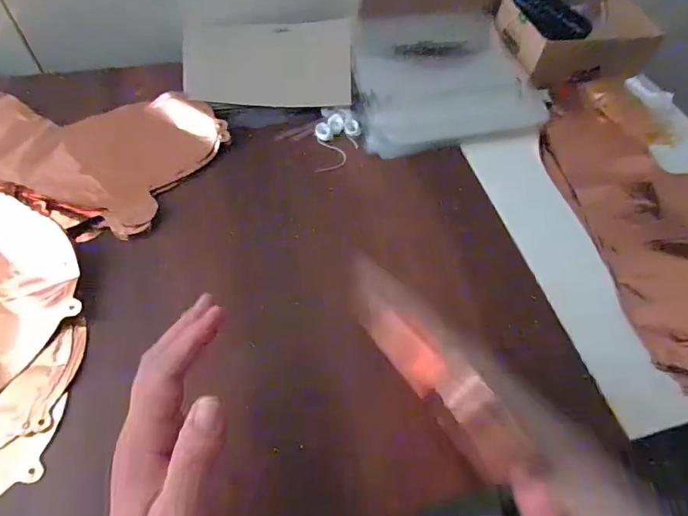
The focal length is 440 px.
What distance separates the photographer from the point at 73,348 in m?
0.361

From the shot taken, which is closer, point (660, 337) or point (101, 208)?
point (101, 208)

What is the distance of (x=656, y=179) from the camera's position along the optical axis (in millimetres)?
556

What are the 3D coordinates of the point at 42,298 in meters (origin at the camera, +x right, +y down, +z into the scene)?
(-0.260, 0.035, 0.375)

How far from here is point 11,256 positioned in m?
0.390

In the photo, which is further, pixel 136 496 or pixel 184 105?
pixel 184 105

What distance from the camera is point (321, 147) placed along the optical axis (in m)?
0.511

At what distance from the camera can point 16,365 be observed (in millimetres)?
348

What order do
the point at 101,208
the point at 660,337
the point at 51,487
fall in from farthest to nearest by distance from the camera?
the point at 660,337, the point at 101,208, the point at 51,487

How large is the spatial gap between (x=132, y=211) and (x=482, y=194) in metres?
0.373

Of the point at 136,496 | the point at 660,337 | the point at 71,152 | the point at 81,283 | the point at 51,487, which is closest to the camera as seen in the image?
the point at 136,496

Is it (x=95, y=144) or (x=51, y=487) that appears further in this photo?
(x=95, y=144)

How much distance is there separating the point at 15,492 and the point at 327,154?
41.0 centimetres

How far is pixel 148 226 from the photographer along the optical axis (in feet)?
1.409

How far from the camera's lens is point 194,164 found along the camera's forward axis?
48.2 cm

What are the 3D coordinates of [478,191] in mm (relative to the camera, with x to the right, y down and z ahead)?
(152, -75, 494)

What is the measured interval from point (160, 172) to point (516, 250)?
0.383 meters

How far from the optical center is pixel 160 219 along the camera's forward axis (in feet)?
1.449

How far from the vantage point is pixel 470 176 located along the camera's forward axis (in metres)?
0.505

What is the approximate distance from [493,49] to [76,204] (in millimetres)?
545

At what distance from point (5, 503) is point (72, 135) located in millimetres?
375

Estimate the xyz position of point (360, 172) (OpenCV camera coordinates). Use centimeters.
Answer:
(1.9, -9.8, 49.9)

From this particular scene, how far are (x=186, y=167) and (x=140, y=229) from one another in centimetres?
9.3
